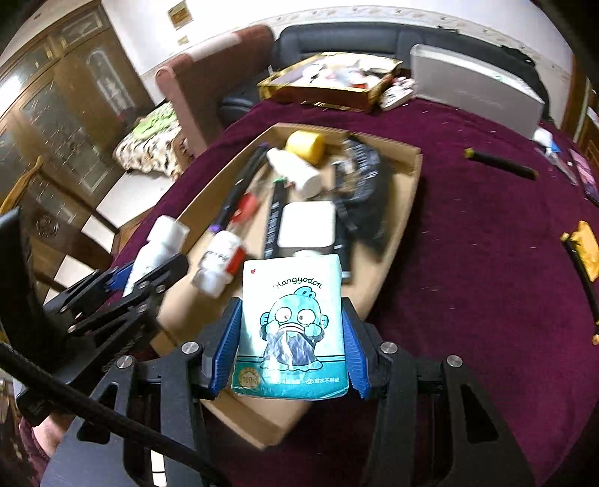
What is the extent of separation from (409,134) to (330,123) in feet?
0.415

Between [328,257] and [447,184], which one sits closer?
[328,257]

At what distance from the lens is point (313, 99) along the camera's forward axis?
0.357 m

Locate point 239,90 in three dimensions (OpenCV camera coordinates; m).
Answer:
(-0.296, -0.937, 1.137)

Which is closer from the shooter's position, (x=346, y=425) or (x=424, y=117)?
(x=346, y=425)

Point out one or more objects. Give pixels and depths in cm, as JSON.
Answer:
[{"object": "teal cartoon-printed tissue pack", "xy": [292, 322], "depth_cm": 10.5}]

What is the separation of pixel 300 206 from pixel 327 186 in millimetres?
60

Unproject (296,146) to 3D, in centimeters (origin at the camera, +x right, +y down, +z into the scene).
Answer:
(0.9, -11.9, 25.7)

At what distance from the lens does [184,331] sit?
19.9cm

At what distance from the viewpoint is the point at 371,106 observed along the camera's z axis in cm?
31.9

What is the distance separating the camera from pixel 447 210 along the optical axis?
0.673 feet

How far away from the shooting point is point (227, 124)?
1241mm

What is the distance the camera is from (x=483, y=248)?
0.172 m

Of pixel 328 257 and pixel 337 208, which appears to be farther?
pixel 337 208

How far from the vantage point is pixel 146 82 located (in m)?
2.034

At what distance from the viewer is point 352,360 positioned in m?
0.082

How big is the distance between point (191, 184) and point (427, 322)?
13.40 inches

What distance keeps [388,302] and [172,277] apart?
17.0 cm
